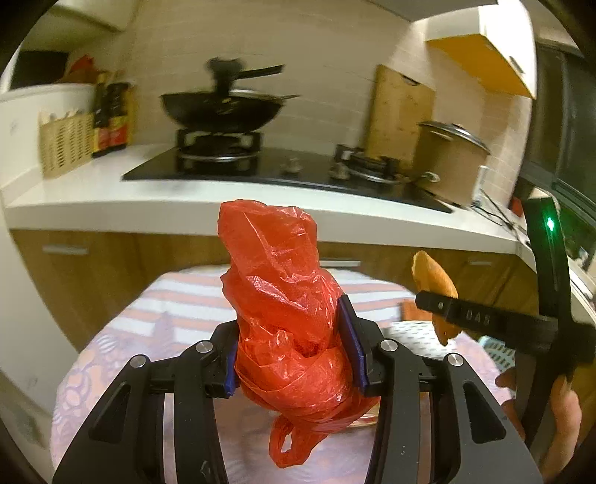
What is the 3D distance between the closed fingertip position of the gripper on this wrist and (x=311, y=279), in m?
0.037

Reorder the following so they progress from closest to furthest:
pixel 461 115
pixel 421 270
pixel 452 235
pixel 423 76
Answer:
pixel 421 270 < pixel 452 235 < pixel 423 76 < pixel 461 115

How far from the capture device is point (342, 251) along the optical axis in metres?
0.377

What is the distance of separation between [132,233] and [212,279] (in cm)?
15.2

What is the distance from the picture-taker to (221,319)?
0.249 metres

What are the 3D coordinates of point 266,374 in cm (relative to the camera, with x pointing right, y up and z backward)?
(-1.1, -4.6, -7.2)

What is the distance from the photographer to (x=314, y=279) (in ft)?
0.331

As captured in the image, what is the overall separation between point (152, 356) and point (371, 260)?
1.216 ft

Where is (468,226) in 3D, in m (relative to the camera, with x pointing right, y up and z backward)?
(0.406, 0.047, -0.432)

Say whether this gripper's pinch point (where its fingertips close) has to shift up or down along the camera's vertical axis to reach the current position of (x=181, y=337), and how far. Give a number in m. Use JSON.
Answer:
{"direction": "down", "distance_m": 0.065}

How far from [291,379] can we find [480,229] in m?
0.604

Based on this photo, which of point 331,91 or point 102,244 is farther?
point 331,91

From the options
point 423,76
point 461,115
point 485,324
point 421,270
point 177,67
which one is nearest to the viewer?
point 485,324

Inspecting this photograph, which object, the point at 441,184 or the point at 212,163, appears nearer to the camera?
the point at 212,163

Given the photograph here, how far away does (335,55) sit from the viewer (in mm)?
629

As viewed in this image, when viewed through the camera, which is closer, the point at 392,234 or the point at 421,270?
the point at 421,270

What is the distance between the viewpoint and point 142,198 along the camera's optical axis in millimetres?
250

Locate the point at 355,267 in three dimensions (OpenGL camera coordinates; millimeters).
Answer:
(104, -38, -403)

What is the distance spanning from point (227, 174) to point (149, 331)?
27.0 cm

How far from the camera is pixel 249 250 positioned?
0.090m

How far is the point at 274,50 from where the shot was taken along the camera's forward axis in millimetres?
592

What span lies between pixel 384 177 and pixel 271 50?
608 millimetres

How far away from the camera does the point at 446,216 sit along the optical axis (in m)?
0.446

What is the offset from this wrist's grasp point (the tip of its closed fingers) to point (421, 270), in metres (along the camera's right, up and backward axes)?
(0.124, 0.011, -0.075)

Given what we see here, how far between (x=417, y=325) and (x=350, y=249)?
17.2 centimetres

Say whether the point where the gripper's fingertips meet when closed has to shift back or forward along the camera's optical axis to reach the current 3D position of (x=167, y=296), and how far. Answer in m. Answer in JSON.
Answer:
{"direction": "forward", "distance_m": 0.120}

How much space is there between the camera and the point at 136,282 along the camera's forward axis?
32.9cm
